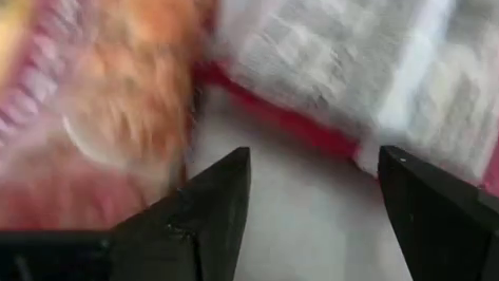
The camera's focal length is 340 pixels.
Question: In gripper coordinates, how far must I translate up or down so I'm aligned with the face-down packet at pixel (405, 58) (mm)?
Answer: 29 mm up

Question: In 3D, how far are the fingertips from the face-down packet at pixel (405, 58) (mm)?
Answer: 45 mm

